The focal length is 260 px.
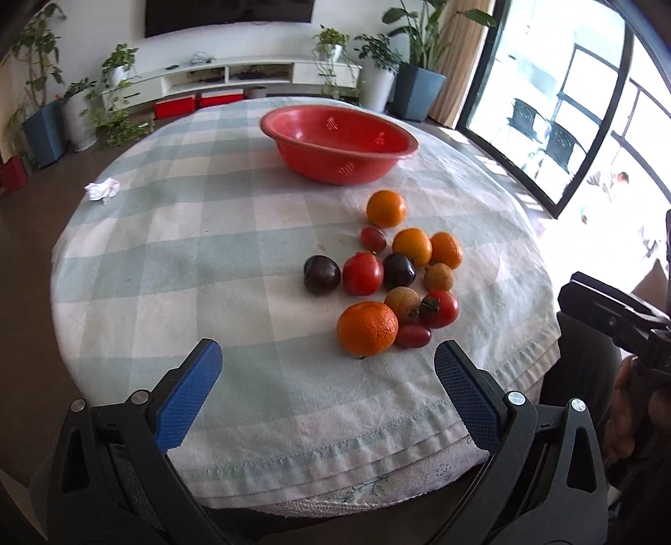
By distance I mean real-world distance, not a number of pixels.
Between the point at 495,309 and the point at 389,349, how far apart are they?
124mm

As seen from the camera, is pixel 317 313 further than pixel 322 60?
No

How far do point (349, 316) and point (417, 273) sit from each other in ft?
0.321

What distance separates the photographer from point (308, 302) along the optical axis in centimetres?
19.6

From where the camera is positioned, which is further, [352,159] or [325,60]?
[325,60]

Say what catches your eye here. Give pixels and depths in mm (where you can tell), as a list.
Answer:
- round table (176, 234): 216 mm
- empty red perforated bowl (339, 144)
- crumpled white tissue (102, 190)

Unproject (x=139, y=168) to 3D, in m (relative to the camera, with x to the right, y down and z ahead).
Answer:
(-0.268, -0.143, 0.278)

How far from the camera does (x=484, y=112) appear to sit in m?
2.049

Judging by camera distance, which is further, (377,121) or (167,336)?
(377,121)

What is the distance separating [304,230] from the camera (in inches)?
9.61

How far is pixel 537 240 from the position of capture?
31.0 centimetres

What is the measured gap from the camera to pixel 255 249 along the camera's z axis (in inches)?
8.68

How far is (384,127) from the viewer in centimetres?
33.5

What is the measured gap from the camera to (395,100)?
201.9cm

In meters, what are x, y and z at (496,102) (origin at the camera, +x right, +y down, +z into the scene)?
(1.770, -1.732, 1.863)

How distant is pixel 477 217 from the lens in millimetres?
310

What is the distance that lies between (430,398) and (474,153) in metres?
2.402

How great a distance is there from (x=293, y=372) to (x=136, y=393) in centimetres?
11.0
